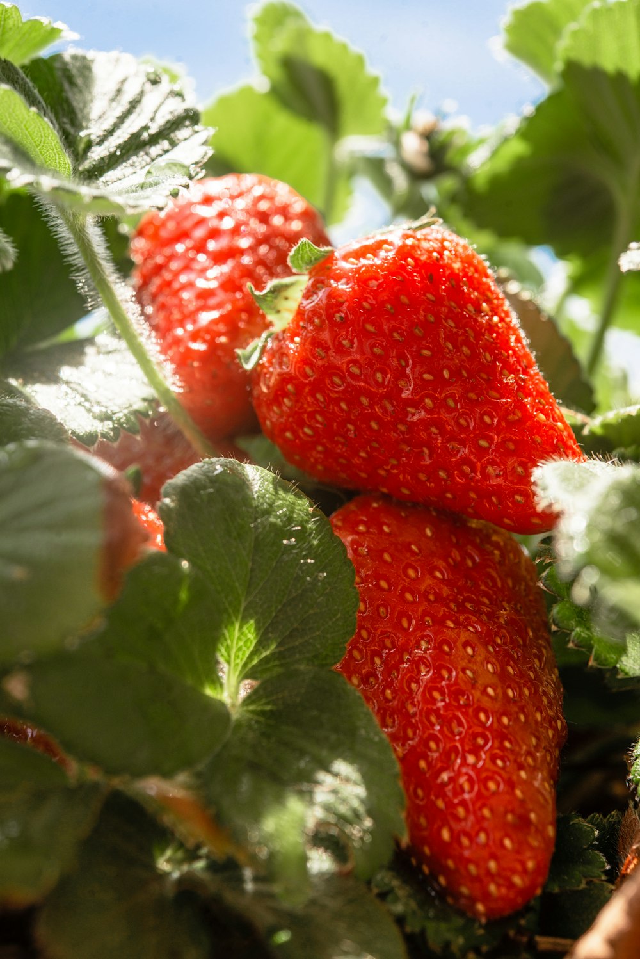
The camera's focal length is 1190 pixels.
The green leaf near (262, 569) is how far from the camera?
Depth: 11 centimetres.
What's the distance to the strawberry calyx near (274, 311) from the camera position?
14 centimetres.
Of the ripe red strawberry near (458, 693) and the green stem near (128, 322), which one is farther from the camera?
Probably the green stem.
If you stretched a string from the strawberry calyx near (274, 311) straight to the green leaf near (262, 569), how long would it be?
Just about 4 centimetres.
